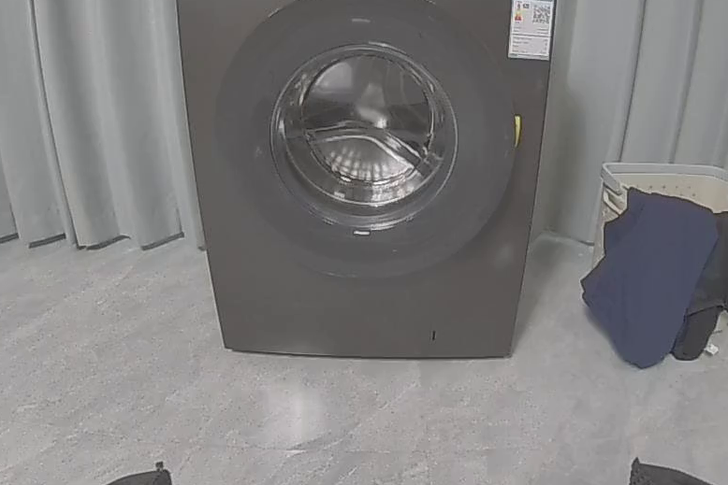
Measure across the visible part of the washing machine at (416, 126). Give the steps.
Real size ~ 58.3 cm
Edge pixels: (189, 119), (543, 131)
Size in the image = sqrt((543 - 189)**2 + (131 - 119)**2) = 354 px
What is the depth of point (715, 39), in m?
1.21
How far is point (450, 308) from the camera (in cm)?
91.1
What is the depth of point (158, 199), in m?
1.38
